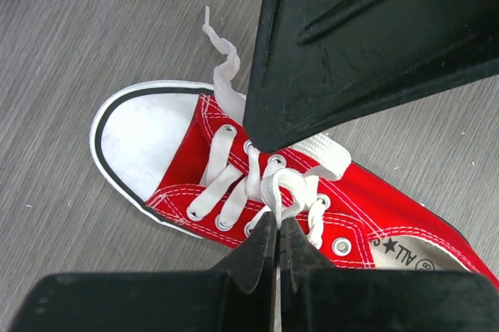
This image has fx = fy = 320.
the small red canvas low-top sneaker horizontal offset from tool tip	left by 2.1 inches
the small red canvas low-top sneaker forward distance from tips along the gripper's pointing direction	1.5 inches
